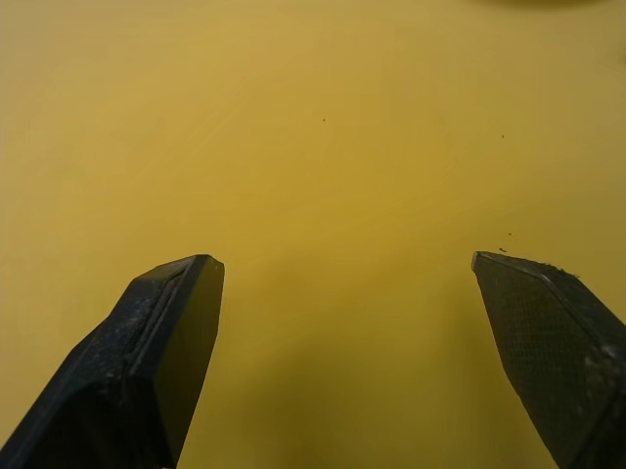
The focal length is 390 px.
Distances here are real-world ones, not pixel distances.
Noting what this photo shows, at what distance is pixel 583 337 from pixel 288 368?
0.206 feet

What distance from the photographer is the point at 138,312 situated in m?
0.066

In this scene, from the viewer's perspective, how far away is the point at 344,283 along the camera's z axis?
116 mm

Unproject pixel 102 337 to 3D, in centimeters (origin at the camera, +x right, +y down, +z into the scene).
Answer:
(-3.4, 1.6, 6.2)

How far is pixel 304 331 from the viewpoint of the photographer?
0.106 metres

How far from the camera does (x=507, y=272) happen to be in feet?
0.277

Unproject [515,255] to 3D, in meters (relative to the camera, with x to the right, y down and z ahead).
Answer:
(0.057, 0.005, 0.108)

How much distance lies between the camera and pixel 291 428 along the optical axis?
0.083m

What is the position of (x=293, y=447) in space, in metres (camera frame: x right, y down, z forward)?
(-0.004, 0.043, 0.080)

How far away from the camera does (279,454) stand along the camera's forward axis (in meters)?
0.077

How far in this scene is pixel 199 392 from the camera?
77 mm

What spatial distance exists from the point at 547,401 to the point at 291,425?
51 mm

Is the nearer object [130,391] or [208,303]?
[130,391]

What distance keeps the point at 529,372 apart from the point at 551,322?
1.4cm

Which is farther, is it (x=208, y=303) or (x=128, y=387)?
(x=208, y=303)

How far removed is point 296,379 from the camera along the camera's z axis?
0.309ft

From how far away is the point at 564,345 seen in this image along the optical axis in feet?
0.214

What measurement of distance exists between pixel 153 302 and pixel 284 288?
0.051 m

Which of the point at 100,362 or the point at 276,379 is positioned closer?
the point at 100,362

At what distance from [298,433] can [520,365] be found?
48mm
